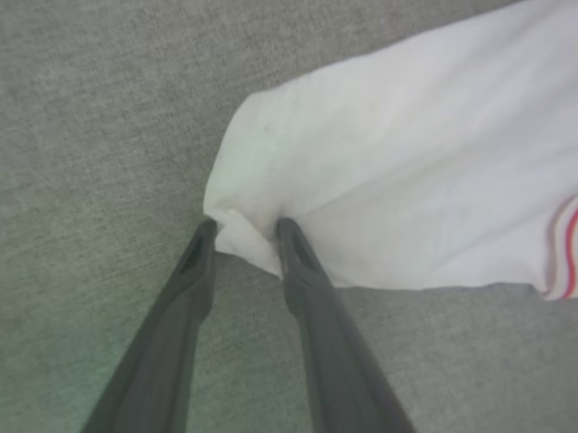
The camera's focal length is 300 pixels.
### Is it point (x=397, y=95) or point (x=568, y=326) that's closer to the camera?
point (x=397, y=95)

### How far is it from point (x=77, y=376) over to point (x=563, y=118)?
18.3 cm

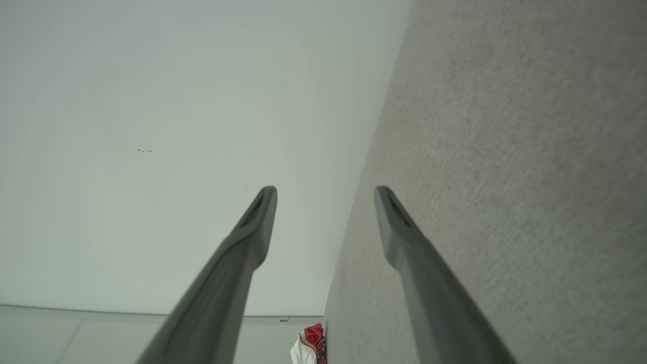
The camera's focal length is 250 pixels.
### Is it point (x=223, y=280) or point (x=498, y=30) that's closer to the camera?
point (x=223, y=280)

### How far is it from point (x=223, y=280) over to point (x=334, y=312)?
53.3 cm

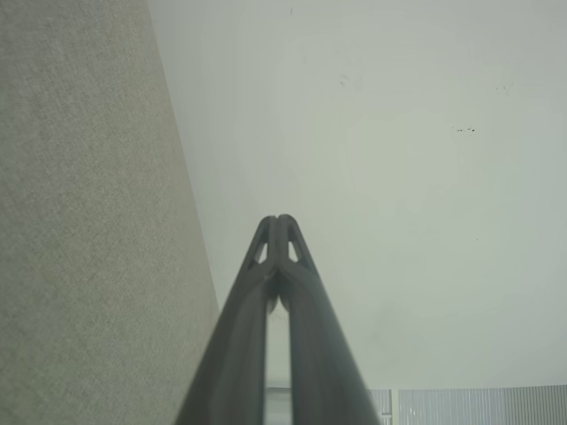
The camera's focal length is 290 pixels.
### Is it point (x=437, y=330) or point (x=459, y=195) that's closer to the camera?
point (x=459, y=195)

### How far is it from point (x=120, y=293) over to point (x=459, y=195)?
68.3 cm

